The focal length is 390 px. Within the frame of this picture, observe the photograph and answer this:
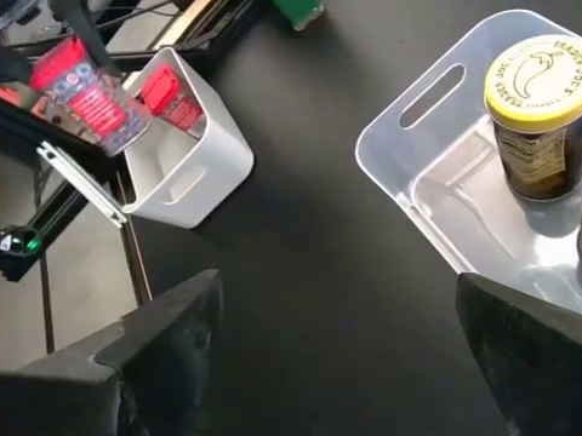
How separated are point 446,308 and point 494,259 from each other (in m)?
0.048

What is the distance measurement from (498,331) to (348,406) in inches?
9.63

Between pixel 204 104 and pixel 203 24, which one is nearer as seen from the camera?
pixel 204 104

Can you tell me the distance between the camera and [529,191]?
0.840 ft

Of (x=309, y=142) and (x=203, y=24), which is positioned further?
(x=203, y=24)

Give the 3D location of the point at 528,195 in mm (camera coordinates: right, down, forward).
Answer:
(162, -15, 261)

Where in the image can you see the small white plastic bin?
(181, 159)

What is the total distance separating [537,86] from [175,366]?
19.8 cm

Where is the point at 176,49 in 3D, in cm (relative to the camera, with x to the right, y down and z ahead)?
(-15.5, -22.9, 53.6)

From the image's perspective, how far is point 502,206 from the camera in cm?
28.1

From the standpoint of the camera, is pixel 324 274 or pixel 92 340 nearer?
pixel 92 340

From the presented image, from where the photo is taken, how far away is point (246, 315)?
382 mm

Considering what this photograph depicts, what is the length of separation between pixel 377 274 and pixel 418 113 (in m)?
0.131

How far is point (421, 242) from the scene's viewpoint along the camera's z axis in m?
0.307

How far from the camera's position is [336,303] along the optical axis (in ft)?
1.090

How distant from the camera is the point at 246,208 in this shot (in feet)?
1.411

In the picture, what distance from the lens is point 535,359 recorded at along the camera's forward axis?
0.074 meters

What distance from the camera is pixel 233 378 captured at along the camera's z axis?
0.366m
